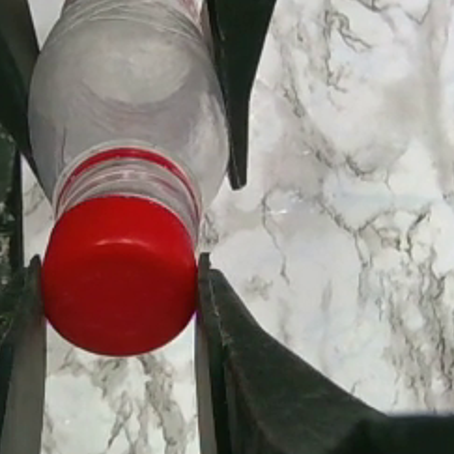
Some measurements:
Input: Before I do anything, I need to know how wide the red cap is.
a: 6.9 cm b: 4.4 cm c: 1.8 cm d: 2.8 cm
Output: d: 2.8 cm
Input: Tell me which of the red cap and the bottle is more distant from the lens.
a: the red cap b: the bottle
Output: b: the bottle
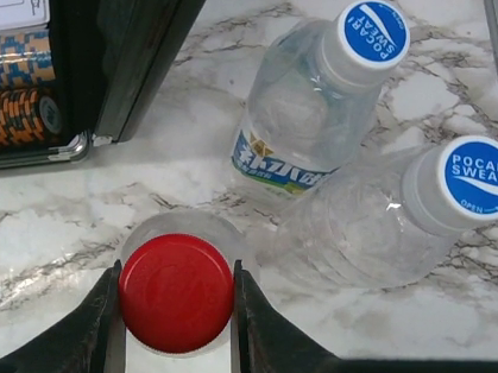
Input: Before I do anything, I need to know how wide the cap near [176, 282] is.
a: 3.1 cm b: 1.5 cm
Output: a: 3.1 cm
Input: Tell me which of the bottle near [382, 222] and the cap near [176, 282] is more distant from the lens.
a: the cap b: the bottle
Output: b: the bottle
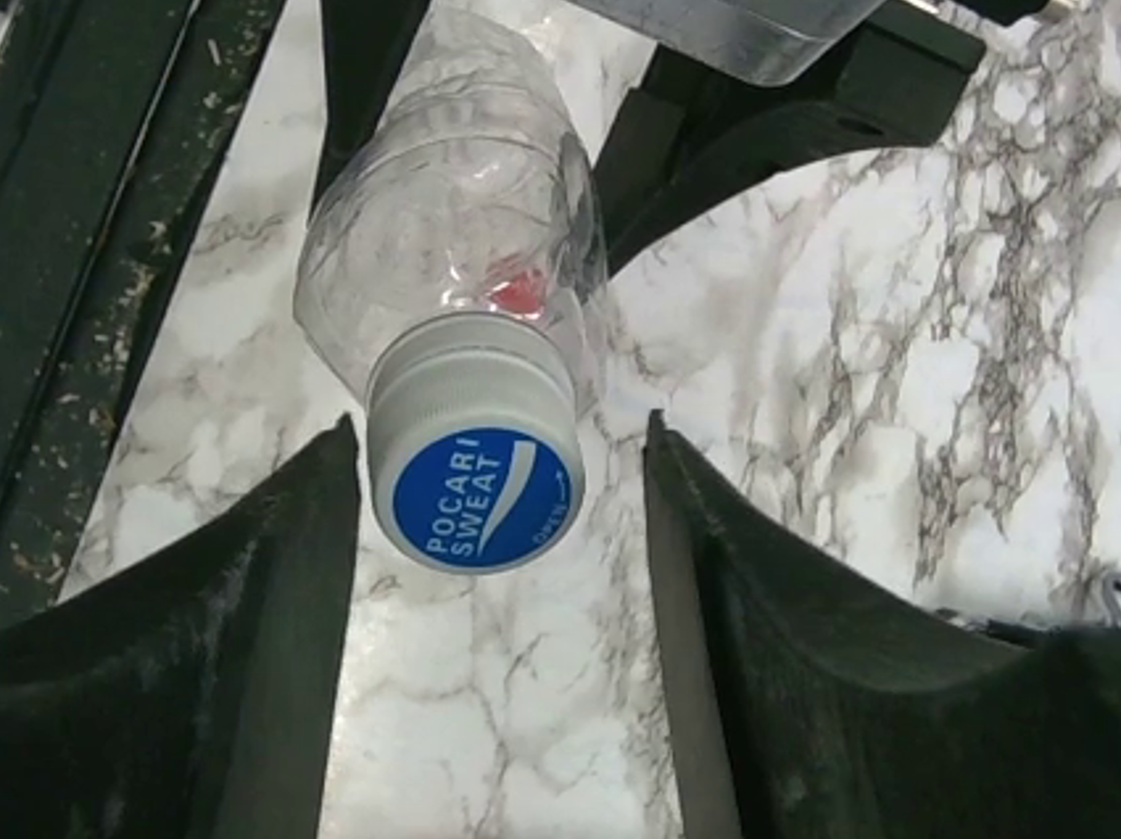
Input: Tell me which of the bottle near [449, 280] and the cap is more distant from the lens.
a: the cap b: the bottle
Output: b: the bottle
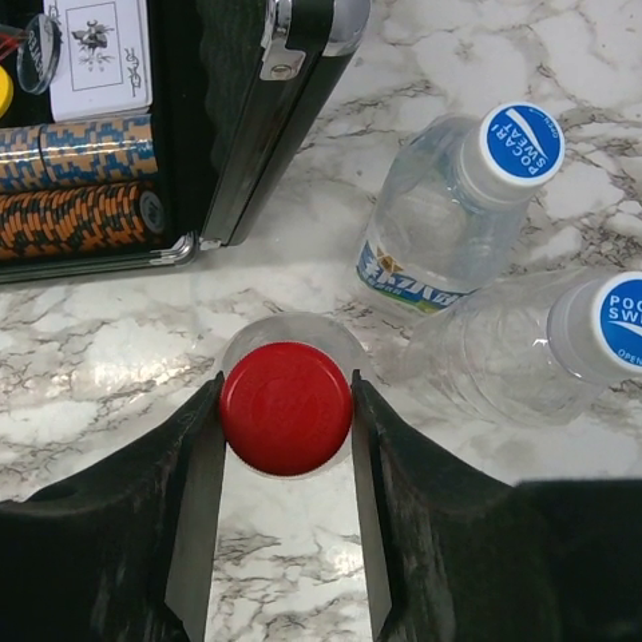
Input: Tell me which of the bottle near [463, 181] and the cap near [285, 404] is more distant from the lens.
a: the bottle b: the cap
Output: a: the bottle
